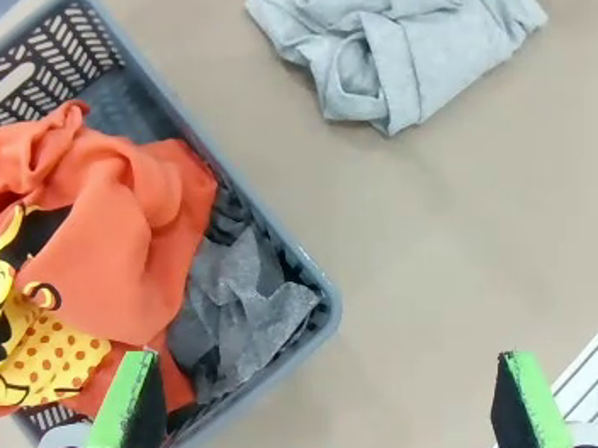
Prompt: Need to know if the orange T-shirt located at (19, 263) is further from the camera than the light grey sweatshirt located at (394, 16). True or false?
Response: false

